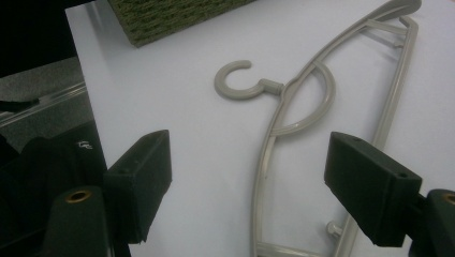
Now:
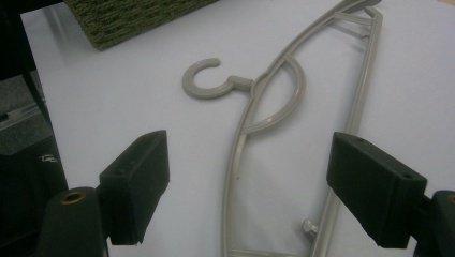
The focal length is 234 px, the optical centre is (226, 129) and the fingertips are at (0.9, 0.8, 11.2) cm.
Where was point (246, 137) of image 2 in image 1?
[275, 139]
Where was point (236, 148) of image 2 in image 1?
[265, 149]
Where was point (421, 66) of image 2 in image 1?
out of view
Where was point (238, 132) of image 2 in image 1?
[268, 134]
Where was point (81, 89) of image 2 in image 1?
[119, 83]
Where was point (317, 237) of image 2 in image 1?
[340, 239]
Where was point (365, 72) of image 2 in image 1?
[396, 83]
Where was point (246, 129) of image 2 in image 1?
[275, 131]
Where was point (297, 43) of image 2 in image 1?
[328, 49]
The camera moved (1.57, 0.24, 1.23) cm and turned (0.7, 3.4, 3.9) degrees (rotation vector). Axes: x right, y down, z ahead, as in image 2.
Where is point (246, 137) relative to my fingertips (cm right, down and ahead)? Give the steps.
Same point in image 1: (275, 139)
Lens distortion: small
Without the rotation = (275, 139) rotated by (-0.7, -3.4, -3.9) degrees = (261, 139)
Parallax in x = 261 - 246 = 15 px
Pixels from centre = 261 - 226 = 35 px
Depth = (focal length × move right - pixels from centre × move ahead) / parallax = (234 × 1.57 - 35 × 1.23) / 15 = (367.38 - 43.05) / 15 = 324.33 / 15 = 21.6 cm
Right of the camera = (x - centre x) × depth / focal length = (246 - 226) × 21.6 / 234 = 1.8 cm
Down from the camera = (y - centre y) × depth / focal length = (137 - 129) × 21.6 / 234 = 0.7 cm
From the fingertips = (right, down, depth) - fingertips = (1.8, 0.7, 21.6) - (0.9, 0.8, 11.2) = (0.9, -0.1, 10.4) cm
If I closed now, would that point be between the fingertips? no
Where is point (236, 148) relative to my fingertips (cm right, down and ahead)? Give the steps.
Same point in image 1: (265, 149)
Lens distortion: small
Without the rotation = (265, 149) rotated by (-0.7, -3.4, -3.9) degrees = (252, 149)
Parallax in x = 252 - 236 = 16 px
Pixels from centre = 252 - 226 = 26 px
Depth = (focal length × move right - pixels from centre × move ahead) / parallax = (234 × 1.57 - 26 × 1.23) / 16 = (367.38 - 31.98) / 16 = 335.4 / 16 = 21.0 cm
Right of the camera = (x - centre x) × depth / focal length = (236 - 226) × 21.0 / 234 = 0.9 cm
Down from the camera = (y - centre y) × depth / focal length = (148 - 129) × 21.0 / 234 = 1.7 cm
From the fingertips = (right, down, depth) - fingertips = (0.9, 1.7, 21.0) - (0.9, 0.8, 11.2) = (0.0, 0.9, 9.8) cm
If I closed now, would that point be between the fingertips? no
